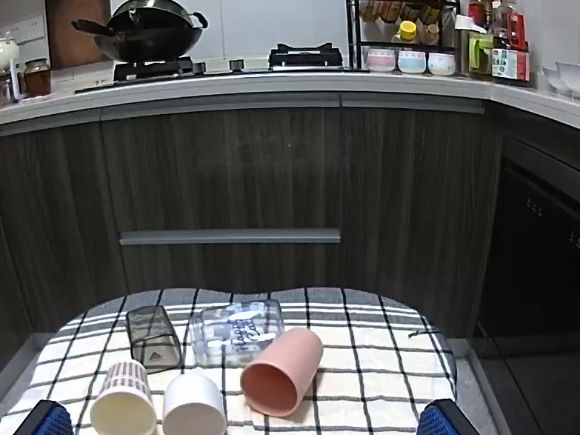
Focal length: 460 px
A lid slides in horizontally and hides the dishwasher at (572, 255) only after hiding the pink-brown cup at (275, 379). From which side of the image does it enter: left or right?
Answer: Left.
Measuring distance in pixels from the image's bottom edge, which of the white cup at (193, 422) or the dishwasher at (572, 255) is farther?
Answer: The dishwasher.
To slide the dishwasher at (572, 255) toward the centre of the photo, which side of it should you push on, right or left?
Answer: Right.
